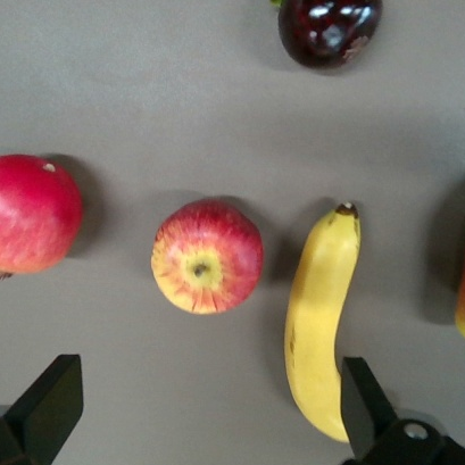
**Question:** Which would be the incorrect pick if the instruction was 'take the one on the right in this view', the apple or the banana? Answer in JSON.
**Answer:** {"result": "the apple"}

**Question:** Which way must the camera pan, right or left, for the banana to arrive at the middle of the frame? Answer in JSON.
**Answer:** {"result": "right"}

